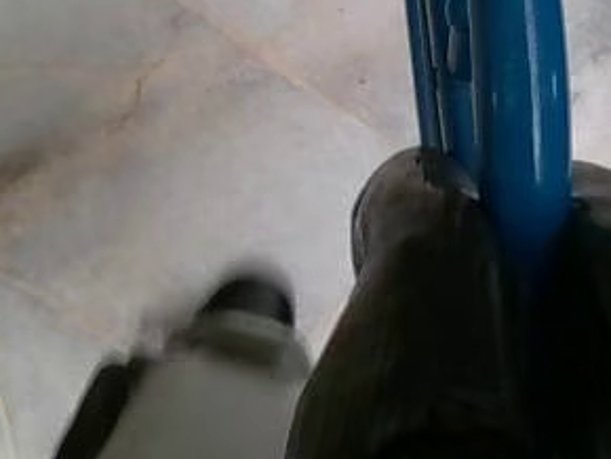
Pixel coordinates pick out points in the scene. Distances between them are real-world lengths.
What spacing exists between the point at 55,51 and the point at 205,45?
0.110 m

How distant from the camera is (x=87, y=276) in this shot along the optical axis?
64.3cm

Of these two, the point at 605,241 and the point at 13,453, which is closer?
the point at 605,241

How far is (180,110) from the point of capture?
63.9cm

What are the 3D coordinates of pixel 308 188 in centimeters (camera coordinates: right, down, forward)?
(0.4, -3.1, 64.0)

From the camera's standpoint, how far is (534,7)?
0.073 metres

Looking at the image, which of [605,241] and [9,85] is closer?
[605,241]

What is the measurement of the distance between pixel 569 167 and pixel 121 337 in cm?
59.5

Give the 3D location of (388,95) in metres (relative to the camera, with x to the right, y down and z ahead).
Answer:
(0.064, -0.102, 0.638)

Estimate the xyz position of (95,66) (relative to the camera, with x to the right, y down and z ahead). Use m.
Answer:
(-0.155, -0.122, 0.639)

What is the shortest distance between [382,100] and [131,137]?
7.45 inches

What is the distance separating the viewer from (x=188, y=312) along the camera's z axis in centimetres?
64.2

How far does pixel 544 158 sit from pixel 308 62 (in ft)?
1.892

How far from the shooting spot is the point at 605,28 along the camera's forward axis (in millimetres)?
638

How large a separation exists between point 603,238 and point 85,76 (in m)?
0.611

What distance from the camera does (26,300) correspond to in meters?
0.644

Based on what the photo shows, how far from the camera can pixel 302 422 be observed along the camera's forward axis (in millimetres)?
66

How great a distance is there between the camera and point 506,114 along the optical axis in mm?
74

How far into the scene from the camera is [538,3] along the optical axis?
7.3cm
